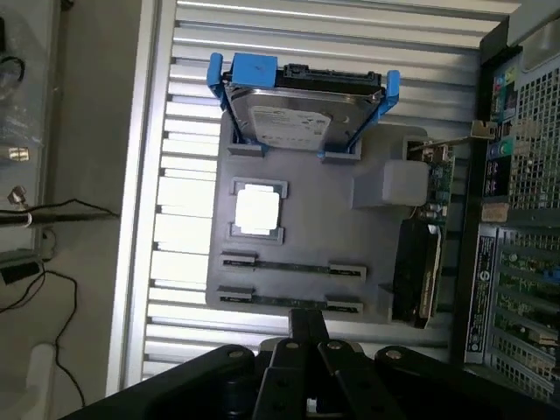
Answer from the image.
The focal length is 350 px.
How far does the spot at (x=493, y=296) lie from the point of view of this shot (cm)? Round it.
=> about 34 cm
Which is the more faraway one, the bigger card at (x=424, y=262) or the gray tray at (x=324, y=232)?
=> the gray tray
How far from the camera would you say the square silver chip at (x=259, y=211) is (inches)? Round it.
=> about 14 in
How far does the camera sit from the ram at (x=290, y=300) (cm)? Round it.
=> about 36 cm
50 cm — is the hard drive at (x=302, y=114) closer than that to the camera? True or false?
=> true
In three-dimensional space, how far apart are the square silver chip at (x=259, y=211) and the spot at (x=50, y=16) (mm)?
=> about 1182 mm
